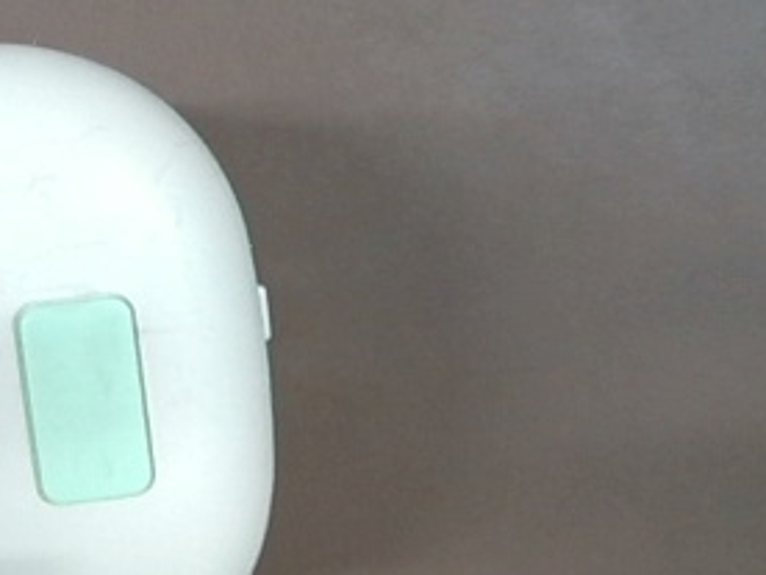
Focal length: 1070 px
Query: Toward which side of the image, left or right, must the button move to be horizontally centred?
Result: right
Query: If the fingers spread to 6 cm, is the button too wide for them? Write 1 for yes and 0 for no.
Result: 0
